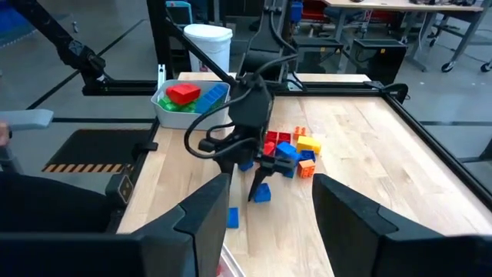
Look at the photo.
Is a leftward move in the image the correct choice for getting from the red block @ [183, 92] to the small orange block @ [306, 165]?
[A] no
[B] yes
Answer:
A
If this photo were flipped vertically, which side of the small orange block @ [306, 165] would the red block @ [183, 92] appear on, right or left?
[A] right
[B] left
Answer:
B
